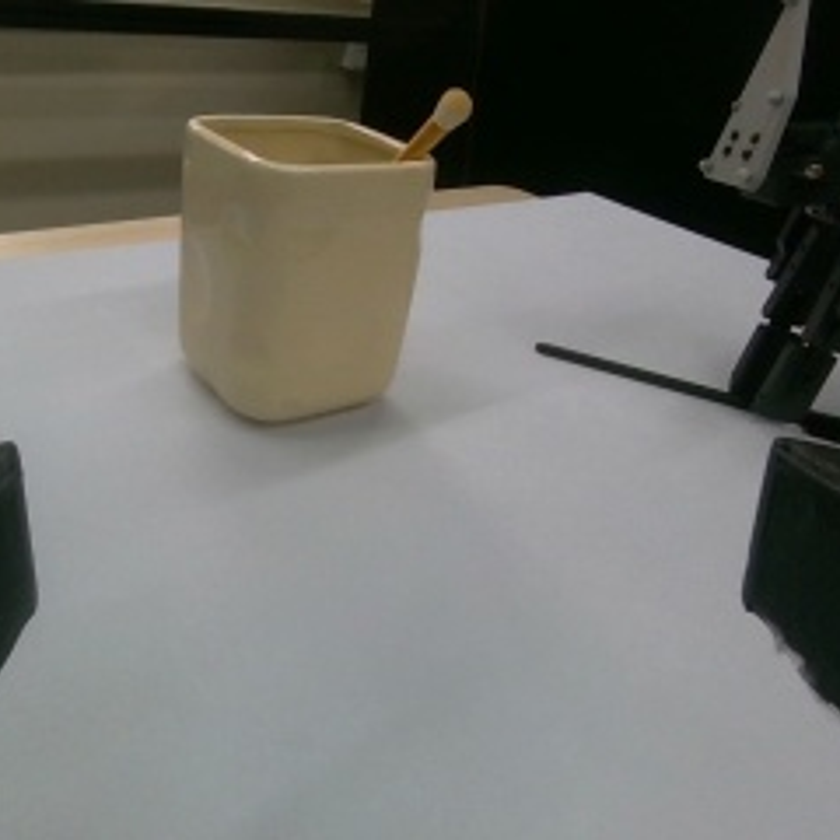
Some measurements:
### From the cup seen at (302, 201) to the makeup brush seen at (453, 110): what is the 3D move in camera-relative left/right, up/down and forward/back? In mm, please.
right 56; up 40; forward 18

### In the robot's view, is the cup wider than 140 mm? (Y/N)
N

